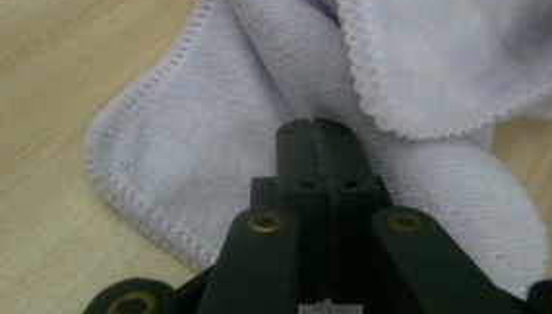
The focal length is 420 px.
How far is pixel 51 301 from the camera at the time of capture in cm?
10.2

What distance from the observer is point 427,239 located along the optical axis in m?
0.07

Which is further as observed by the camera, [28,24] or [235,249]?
[28,24]

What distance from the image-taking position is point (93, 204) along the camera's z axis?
11.2 cm

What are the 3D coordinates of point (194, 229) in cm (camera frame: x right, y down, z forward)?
(-1.8, 1.6, 9.3)

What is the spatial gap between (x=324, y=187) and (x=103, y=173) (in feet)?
0.19

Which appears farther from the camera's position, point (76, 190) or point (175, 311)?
point (76, 190)

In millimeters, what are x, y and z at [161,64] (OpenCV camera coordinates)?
(-30, -24, 109)

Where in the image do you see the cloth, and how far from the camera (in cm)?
(268, 22), 9.9 cm

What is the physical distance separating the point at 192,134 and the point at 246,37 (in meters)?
0.04

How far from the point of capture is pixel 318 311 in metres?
0.09

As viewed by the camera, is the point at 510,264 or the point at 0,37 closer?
the point at 510,264

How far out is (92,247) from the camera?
108 millimetres

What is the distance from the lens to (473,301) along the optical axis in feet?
0.17

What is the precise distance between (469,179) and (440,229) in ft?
0.08

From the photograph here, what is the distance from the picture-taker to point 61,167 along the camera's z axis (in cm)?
11.3

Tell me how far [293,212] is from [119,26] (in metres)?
0.09

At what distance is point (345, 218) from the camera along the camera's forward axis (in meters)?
0.08
